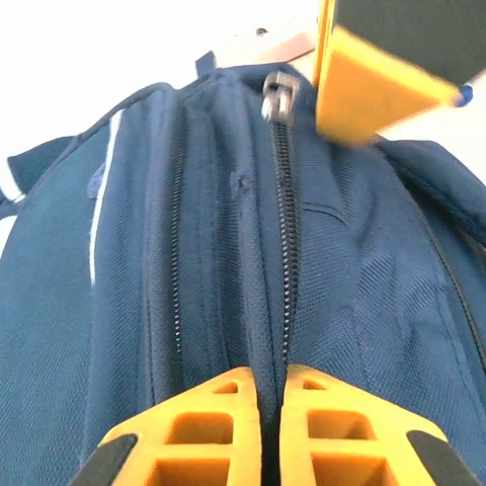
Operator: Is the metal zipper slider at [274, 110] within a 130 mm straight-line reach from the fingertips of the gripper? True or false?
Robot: True.
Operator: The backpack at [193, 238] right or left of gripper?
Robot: left
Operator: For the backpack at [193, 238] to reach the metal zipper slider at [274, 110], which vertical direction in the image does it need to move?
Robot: up
